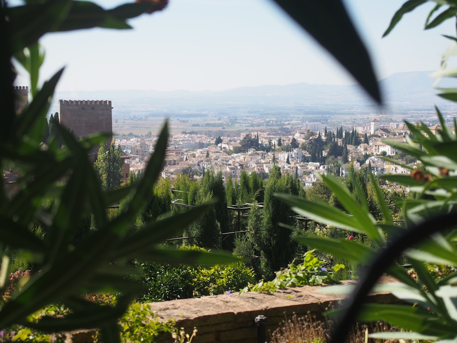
(1) Depth reading at the green leaf @ [188, 257]? [centimeters]
Solution: From the lens, the green leaf @ [188, 257] is about 75.6 cm away.
(2) Give an estimate of the distance between the green leaf @ [188, 257] and the long narrow leaf @ [321, 213]. [centimeters]
Solution: The distance from the green leaf @ [188, 257] to the long narrow leaf @ [321, 213] is 20.7 cm.
(3) In the actual world, the point at [19, 206] is how far from the point at [154, 163]? [centimeters]
Solution: From the point at [19, 206] to the point at [154, 163] it is 15.4 cm.
(4) how far apart the point at [80, 163] and the point at [452, 51]
[centimeters]
Solution: The vector from the point at [80, 163] to the point at [452, 51] has a length of 51.6 cm.
(5) is the long narrow leaf @ [321, 213] more distant from the lens than the point at [154, 163]
Solution: Yes
(6) From where the camera stands, is the point at [452, 51] or the point at [80, 163] closer?
Solution: Measured from the camera, the closer of the point at [452, 51] and the point at [80, 163] is the point at [80, 163].
(7) what depth is the point at [19, 206] at
[centimeters]
Solution: Along the camera's viewing axis, the point at [19, 206] is 75.3 cm out.
